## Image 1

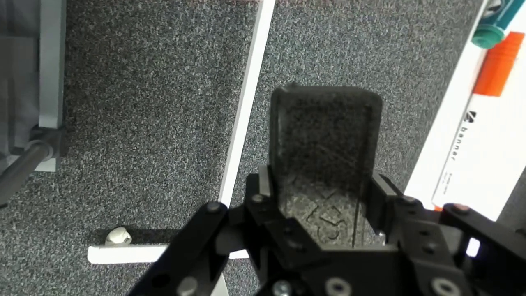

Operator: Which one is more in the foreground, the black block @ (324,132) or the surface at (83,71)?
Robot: black block @ (324,132)
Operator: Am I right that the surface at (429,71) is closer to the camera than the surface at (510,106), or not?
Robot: no
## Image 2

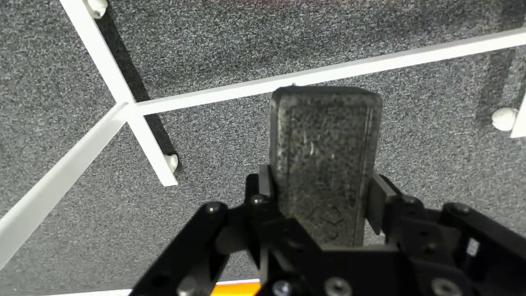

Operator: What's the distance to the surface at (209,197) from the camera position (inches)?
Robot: 51.2
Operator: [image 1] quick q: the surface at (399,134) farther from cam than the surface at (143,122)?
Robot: yes
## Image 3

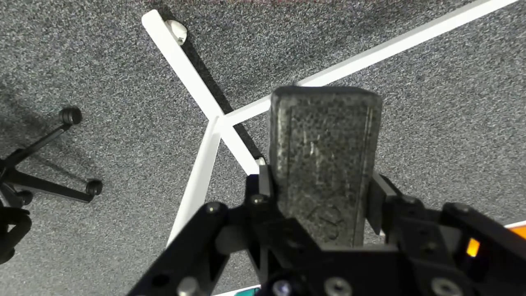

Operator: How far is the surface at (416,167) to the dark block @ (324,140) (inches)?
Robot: 49.5
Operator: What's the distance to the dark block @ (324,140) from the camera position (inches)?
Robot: 5.6
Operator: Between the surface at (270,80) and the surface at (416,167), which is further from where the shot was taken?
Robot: surface at (416,167)
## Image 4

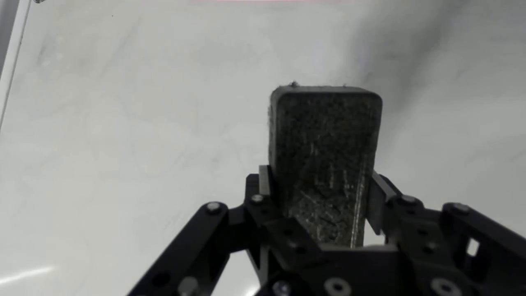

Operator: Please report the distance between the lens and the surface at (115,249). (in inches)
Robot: 13.0
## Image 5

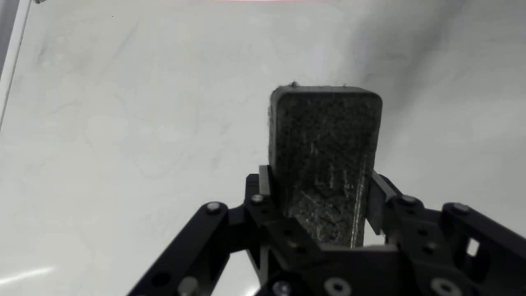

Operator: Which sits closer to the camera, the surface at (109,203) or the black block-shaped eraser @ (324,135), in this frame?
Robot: black block-shaped eraser @ (324,135)
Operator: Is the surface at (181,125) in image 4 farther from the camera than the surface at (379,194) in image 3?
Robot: yes
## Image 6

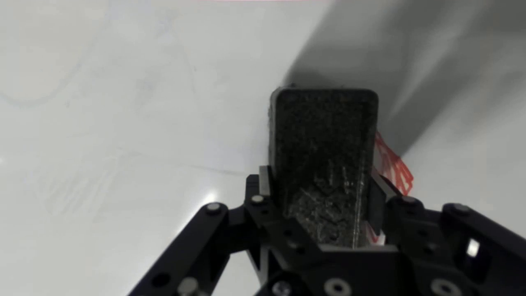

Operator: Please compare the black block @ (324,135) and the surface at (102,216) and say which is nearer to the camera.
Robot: black block @ (324,135)
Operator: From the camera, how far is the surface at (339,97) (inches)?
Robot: 5.4
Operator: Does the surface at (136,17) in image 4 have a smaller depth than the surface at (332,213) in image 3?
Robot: no
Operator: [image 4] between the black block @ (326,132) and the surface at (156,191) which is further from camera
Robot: surface at (156,191)
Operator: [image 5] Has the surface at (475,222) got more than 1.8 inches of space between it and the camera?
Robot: yes
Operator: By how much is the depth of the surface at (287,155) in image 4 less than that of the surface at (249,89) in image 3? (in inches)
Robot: 34.7
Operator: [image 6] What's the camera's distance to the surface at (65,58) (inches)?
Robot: 6.8
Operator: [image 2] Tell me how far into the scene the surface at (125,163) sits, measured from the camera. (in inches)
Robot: 47.2
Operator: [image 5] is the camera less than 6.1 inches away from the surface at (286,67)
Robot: no
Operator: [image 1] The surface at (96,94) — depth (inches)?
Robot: 31.9
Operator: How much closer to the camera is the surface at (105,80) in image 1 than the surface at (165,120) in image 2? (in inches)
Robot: 10.4
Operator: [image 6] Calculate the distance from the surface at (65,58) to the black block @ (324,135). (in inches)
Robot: 6.5
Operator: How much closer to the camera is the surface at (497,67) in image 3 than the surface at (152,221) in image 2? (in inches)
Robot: 18.0
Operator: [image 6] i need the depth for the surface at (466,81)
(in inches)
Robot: 6.5
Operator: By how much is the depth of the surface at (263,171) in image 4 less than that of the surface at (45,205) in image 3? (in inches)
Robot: 49.3
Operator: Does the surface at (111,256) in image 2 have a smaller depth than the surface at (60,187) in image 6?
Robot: no
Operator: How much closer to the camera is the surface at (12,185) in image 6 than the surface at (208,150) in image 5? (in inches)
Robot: 6.0
